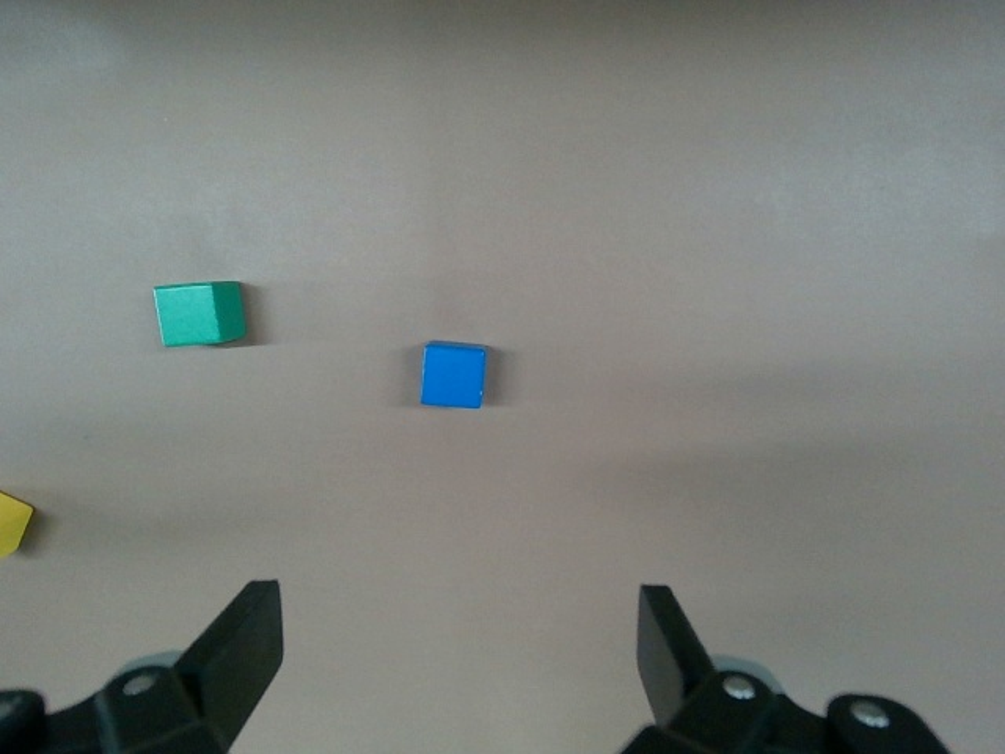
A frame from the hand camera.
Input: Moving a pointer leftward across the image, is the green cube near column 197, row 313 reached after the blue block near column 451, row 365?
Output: yes
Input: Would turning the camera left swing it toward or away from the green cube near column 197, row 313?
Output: toward
